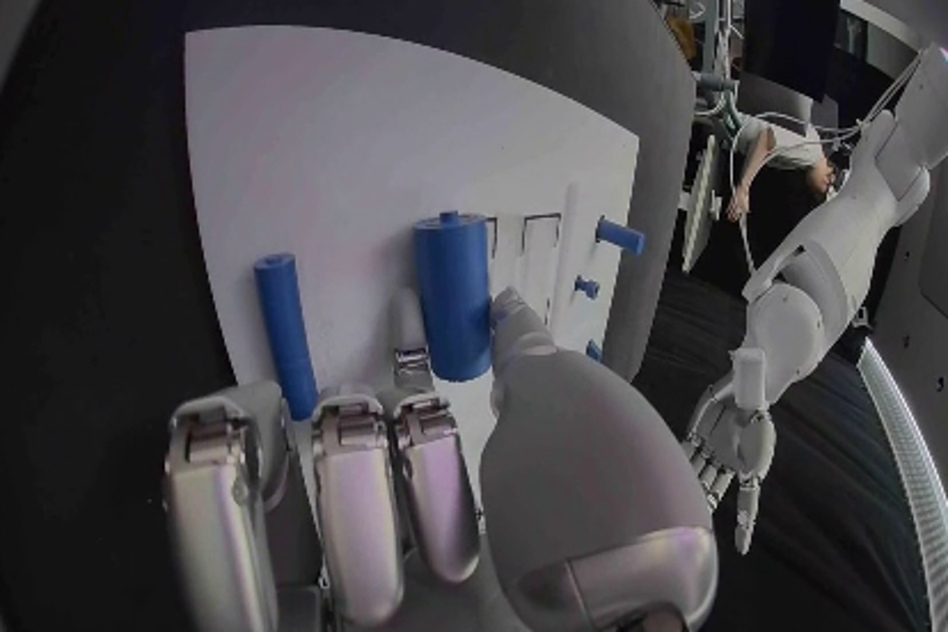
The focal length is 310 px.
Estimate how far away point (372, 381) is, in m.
0.144
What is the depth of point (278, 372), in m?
0.094
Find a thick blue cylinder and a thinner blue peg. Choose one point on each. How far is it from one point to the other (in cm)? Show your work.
Thick blue cylinder: pixel (454, 291), depth ≈ 12.9 cm
Thinner blue peg: pixel (285, 328), depth ≈ 8.9 cm
Difference in the image plane ≈ 5.5 cm
Depth difference = 12.9 - 8.9 = 4.0 cm
Total distance = sqrt(difference in the image plane^2 + depth difference^2) = sqrt(5.5^2 + 4.0^2) = 6.8 cm
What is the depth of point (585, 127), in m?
0.213
